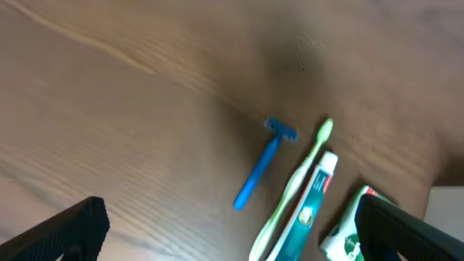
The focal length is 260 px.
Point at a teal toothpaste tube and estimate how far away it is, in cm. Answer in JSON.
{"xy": [292, 233], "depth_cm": 28.5}
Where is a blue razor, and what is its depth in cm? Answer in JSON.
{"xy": [284, 132], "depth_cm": 32.5}
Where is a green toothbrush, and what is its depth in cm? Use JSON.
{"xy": [263, 237], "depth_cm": 28.8}
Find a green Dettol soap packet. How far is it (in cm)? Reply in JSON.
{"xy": [340, 244], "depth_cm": 26.9}
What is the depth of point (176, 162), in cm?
31.7
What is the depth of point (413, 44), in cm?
36.8
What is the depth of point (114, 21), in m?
0.370
